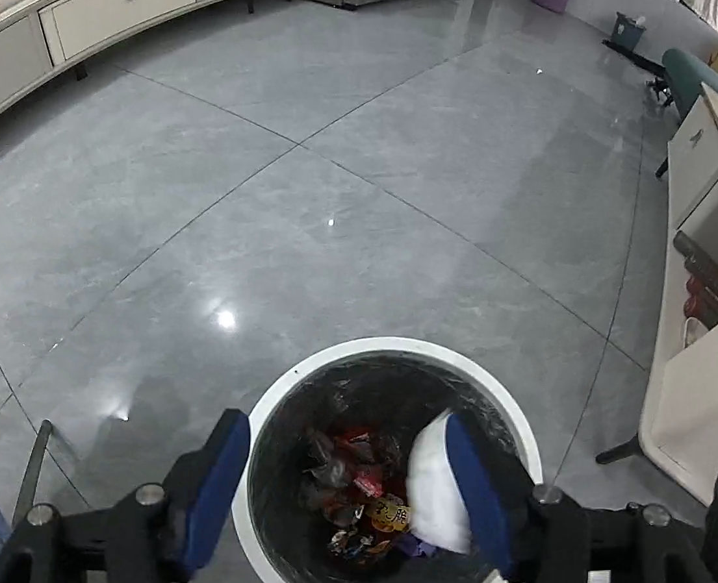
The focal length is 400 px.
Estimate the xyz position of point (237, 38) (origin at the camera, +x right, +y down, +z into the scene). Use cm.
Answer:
(-44.8, -96.3, 123.8)

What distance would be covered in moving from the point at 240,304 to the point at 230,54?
1.012 meters

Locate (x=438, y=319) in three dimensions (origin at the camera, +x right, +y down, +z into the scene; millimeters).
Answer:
(136, 48, 671)

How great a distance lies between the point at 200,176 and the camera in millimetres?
795

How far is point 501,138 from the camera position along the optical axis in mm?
1021

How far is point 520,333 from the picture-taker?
67.7 cm

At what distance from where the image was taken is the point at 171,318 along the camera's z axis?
0.609m

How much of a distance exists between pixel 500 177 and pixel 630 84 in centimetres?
179.2

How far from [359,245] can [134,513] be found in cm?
68.8

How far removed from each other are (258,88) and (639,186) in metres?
1.234

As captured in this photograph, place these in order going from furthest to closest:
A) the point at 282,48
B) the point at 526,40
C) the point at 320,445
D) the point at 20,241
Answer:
the point at 526,40, the point at 282,48, the point at 20,241, the point at 320,445

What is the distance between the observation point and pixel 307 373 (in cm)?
31.2

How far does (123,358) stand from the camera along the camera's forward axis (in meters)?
0.558

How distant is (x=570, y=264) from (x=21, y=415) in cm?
111.6

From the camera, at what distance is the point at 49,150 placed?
0.825 m

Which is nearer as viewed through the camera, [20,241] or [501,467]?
[501,467]

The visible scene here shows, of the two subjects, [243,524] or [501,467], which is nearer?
[501,467]

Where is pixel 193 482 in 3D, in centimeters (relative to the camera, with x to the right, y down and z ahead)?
(-3.7, 4.3, 7.7)

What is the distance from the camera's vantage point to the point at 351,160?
2.858 ft

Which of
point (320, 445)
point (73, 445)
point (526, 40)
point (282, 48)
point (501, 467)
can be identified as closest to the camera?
point (501, 467)

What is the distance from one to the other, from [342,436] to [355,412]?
47 millimetres

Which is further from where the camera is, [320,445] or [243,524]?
[320,445]

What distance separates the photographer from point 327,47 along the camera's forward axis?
4.036 feet
